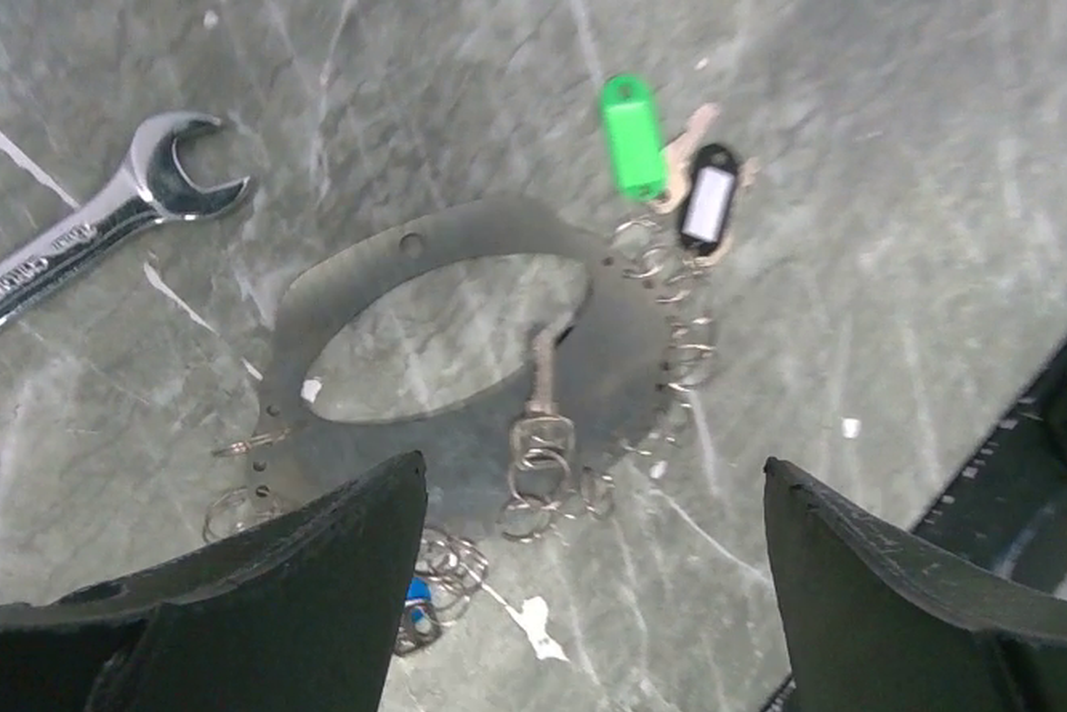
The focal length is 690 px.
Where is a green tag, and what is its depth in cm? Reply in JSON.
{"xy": [630, 119], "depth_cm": 27.5}
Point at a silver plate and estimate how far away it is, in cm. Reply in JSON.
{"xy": [611, 348], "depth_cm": 28.4}
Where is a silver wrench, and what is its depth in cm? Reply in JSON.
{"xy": [149, 196], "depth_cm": 21.4}
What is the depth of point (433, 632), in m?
0.269
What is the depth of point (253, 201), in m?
0.228
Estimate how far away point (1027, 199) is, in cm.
37.5
